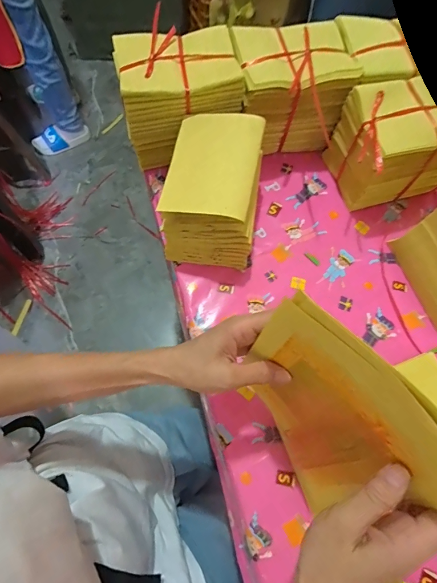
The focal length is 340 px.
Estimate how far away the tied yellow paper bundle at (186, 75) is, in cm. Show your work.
Edge pixels: (160, 2), (143, 169)
Physical span ≈ 25.3 cm
Span in the image = √((160 - 143)² + (169 - 2)²) = 168 px
Depth = focal length × physical span / span in the image = 340 × 25.3 / 168 = 51.2 cm
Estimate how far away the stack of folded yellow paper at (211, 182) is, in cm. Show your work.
Edge pixels: (219, 113), (202, 265)
Physical span ≈ 21.5 cm
Span in the image = √((219 - 202)² + (265 - 113)²) = 153 px
Depth = focal length × physical span / span in the image = 340 × 21.5 / 153 = 47.8 cm
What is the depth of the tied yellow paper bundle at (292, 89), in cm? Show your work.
Edge pixels: (242, 72), (362, 72)
Physical span ≈ 18.9 cm
Span in the image = 362 - 242 = 120 px
Depth = focal length × physical span / span in the image = 340 × 18.9 / 120 = 53.5 cm
